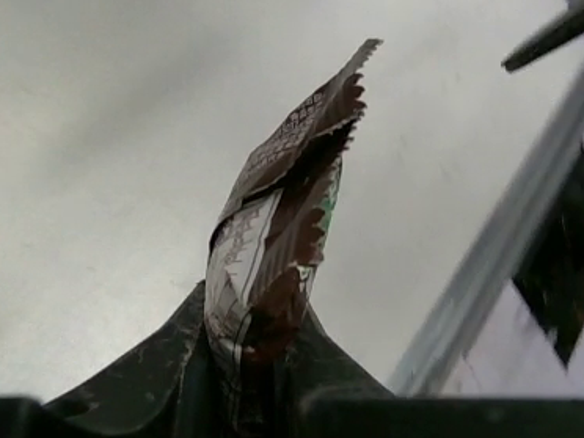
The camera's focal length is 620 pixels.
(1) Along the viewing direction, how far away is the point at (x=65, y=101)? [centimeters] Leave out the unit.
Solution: 33.5
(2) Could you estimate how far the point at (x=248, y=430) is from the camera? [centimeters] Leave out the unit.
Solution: 11.0
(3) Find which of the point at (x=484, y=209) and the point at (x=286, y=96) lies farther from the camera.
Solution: point at (x=484, y=209)
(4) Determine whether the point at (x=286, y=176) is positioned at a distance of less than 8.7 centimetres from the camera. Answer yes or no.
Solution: No.
